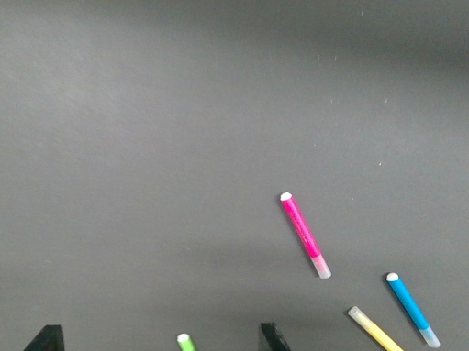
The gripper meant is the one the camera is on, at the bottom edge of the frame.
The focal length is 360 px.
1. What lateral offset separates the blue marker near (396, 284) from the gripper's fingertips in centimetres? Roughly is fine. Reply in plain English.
Just about 30 centimeters to the right.
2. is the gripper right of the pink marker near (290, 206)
No
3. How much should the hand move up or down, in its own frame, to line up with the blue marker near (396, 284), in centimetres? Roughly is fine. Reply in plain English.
The gripper's vertical error to the blue marker near (396, 284), expressed in its own frame, is 6 centimeters down.
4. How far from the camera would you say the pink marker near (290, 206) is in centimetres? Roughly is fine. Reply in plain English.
The pink marker near (290, 206) sits about 47 centimeters away.
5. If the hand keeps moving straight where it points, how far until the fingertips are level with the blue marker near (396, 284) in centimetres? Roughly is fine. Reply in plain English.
Something like 32 centimeters.
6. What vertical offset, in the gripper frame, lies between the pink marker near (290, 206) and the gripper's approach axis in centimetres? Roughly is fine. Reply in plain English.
About 5 centimeters up.
